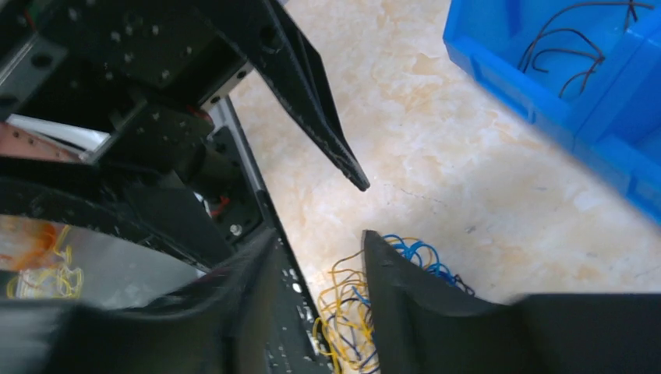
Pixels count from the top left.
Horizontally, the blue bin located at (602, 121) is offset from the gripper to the right.
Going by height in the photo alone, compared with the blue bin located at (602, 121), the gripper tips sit lower.
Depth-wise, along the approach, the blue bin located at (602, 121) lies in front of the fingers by 3.4 inches.
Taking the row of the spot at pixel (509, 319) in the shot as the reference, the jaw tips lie above it.
